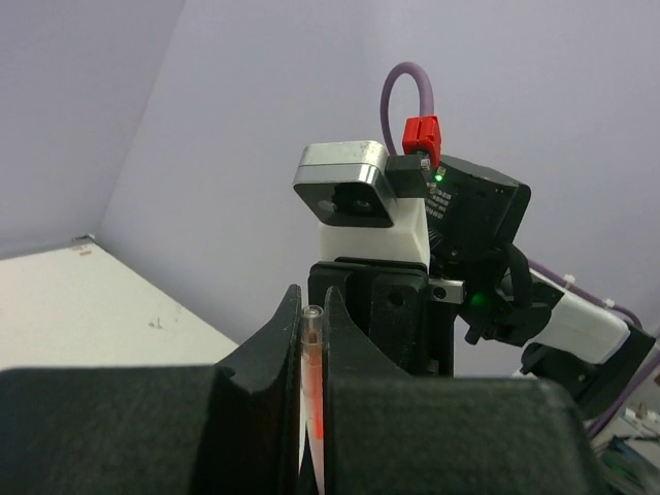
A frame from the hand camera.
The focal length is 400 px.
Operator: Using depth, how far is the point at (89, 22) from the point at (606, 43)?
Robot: 779 millimeters.
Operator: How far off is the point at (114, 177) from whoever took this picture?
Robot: 860 millimeters.
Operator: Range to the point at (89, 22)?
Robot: 609 millimeters.
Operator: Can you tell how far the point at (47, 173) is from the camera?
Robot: 703 millimeters.
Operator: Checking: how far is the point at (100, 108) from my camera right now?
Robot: 720 millimeters.
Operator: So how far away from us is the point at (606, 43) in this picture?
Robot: 585 millimeters.
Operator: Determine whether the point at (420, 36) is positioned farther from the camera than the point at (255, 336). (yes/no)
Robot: Yes.
